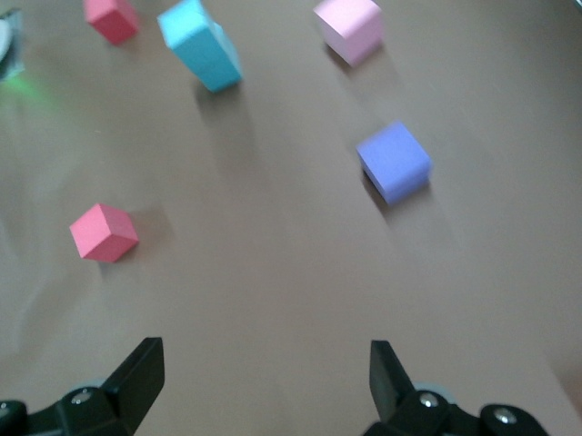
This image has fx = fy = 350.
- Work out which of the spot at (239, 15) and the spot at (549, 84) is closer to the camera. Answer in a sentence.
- Weighing the spot at (239, 15) against the spot at (549, 84) for camera distance, the nearer is the spot at (549, 84).
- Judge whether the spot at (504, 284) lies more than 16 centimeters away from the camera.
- Yes.
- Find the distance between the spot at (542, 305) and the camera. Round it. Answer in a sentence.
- From the viewpoint of this photo, the spot at (542, 305) is 37 centimeters away.
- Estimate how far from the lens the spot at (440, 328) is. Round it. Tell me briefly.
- The camera depth at the spot at (440, 328) is 39 centimeters.
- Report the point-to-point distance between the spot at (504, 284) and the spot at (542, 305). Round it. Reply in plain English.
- Straight-line distance, the spot at (504, 284) to the spot at (542, 305): 4 centimeters.
